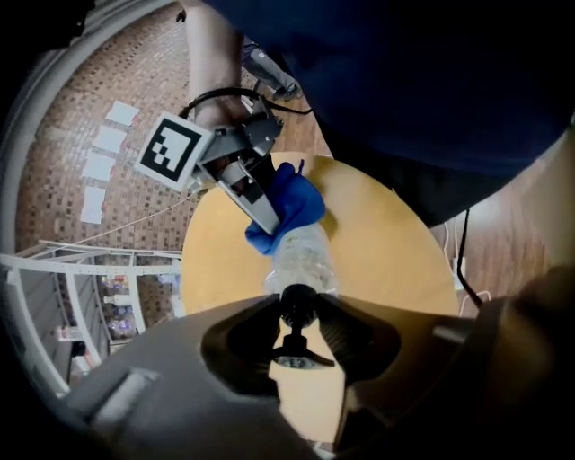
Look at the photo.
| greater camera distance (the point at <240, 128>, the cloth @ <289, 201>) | cloth @ <289, 201> |
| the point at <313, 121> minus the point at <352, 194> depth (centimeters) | 99.4 |
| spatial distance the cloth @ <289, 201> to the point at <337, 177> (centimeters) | 10.2 |
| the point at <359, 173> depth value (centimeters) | 20.3 |
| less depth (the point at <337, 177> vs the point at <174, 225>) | point at <337, 177> |
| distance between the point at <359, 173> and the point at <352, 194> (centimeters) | 3.8 |
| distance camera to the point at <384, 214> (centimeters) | 17.9 |
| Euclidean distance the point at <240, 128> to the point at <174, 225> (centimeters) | 152.0 |
